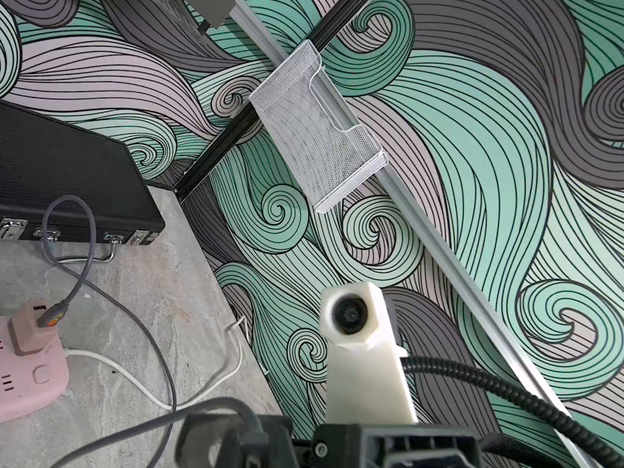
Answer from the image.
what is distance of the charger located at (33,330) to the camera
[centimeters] 28.4 cm
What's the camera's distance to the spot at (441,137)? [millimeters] 651 mm
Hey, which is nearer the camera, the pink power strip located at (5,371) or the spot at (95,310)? the pink power strip located at (5,371)
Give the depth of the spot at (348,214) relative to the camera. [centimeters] 69.9 cm
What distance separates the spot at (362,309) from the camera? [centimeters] 19.0 cm
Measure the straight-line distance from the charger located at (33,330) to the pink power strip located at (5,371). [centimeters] 4.8 cm
